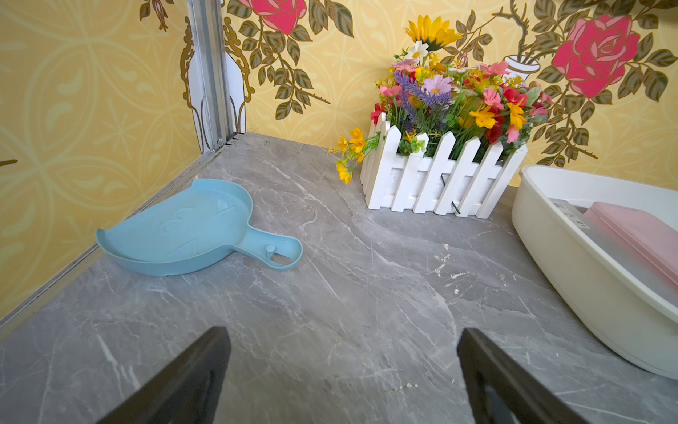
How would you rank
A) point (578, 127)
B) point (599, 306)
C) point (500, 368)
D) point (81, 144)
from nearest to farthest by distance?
point (500, 368), point (599, 306), point (81, 144), point (578, 127)

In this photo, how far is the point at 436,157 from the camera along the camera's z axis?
0.320m

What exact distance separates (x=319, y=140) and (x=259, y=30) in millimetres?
211

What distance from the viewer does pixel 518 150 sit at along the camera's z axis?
32.2cm

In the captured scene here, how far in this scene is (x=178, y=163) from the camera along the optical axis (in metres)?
0.429

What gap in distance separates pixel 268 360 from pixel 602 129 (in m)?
0.672

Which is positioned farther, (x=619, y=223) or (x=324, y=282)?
(x=619, y=223)

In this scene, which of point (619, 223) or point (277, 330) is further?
point (619, 223)

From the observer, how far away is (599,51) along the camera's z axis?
396mm

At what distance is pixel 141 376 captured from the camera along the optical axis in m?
0.175

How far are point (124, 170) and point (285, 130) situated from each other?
28.3 cm

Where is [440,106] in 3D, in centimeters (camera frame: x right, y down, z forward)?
(11.2, -10.9, 26.6)

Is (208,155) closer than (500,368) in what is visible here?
No

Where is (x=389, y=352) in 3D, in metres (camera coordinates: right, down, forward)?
(0.043, 0.112, 0.213)

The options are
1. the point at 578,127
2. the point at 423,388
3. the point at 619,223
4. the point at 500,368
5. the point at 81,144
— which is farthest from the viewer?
the point at 578,127

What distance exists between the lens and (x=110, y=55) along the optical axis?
27.4 centimetres

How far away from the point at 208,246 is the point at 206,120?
31.9 centimetres

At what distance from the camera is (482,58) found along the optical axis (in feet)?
1.370

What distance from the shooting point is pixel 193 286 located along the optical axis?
9.12 inches

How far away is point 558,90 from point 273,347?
1.944 ft

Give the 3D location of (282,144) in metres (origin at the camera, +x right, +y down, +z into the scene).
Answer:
(-0.113, -0.128, 0.486)

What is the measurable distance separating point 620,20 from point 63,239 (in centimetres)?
81.0

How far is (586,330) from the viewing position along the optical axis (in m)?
0.259
